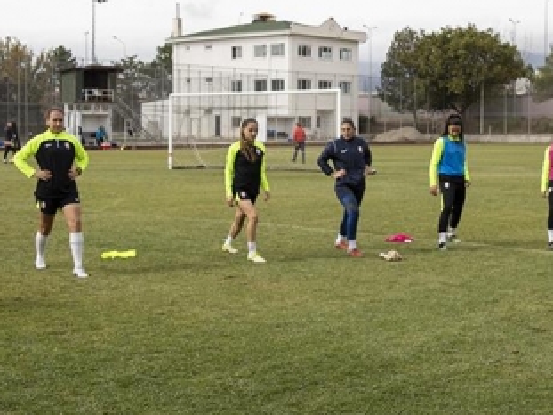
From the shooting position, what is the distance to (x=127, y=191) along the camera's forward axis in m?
25.2

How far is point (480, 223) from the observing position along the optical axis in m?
18.0

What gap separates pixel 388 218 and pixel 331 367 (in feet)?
38.1

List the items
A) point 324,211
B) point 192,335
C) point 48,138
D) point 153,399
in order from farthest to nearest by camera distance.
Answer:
point 324,211 > point 48,138 > point 192,335 > point 153,399

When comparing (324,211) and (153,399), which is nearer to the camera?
(153,399)

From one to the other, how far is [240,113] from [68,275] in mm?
47771

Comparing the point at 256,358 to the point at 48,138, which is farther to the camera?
the point at 48,138

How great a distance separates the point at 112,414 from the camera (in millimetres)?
6354

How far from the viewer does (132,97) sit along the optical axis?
64.8 m

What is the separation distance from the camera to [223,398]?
22.0 feet

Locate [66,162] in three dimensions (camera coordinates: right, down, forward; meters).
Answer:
(-2.52, -0.53, 12.11)

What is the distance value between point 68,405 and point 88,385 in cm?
50

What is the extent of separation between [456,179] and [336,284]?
415 cm

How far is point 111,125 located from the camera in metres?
65.9

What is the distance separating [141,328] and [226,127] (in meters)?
46.6

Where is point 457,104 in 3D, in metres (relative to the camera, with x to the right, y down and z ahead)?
(14.37, -8.16, 79.46)

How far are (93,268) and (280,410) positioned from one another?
22.2ft

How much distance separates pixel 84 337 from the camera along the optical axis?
8631 mm

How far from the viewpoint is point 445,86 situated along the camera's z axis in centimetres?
7869

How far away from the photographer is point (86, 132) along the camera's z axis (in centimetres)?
6209

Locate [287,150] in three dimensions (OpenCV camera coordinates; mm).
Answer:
(472, -2486, 43995)

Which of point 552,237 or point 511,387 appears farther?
point 552,237

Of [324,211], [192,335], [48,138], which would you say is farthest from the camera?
[324,211]
